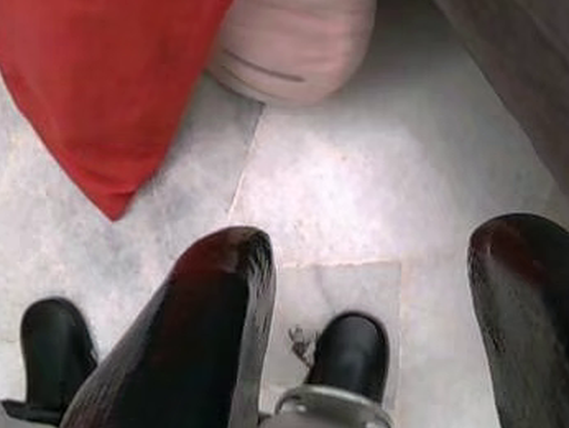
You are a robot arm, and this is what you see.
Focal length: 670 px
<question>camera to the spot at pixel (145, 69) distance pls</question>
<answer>I'd say 46.4 cm.</answer>
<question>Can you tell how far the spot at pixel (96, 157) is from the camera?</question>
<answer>The camera is 60.6 cm from the spot at pixel (96, 157).</answer>
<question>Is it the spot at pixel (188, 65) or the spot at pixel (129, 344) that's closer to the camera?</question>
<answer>The closer one is the spot at pixel (129, 344).</answer>
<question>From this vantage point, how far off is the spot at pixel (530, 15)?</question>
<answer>29.1 cm from the camera.</answer>
